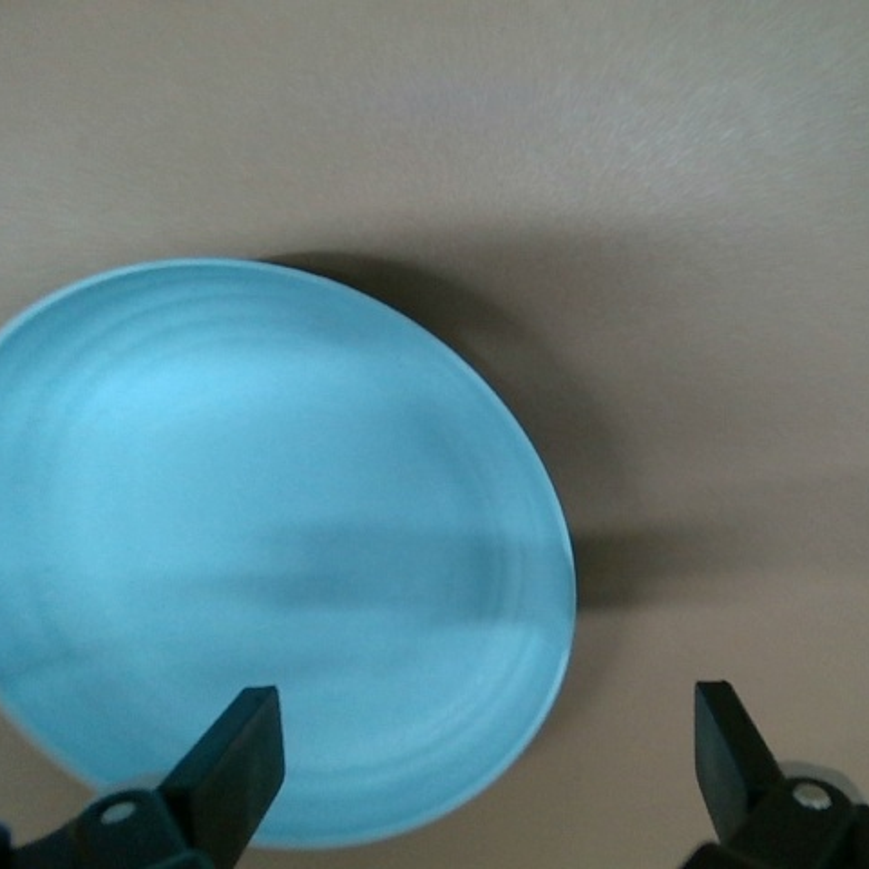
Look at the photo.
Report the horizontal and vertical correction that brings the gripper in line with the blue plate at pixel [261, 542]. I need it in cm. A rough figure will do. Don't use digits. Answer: left by eight centimetres, up by two centimetres
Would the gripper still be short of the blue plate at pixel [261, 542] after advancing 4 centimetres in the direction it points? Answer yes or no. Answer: yes
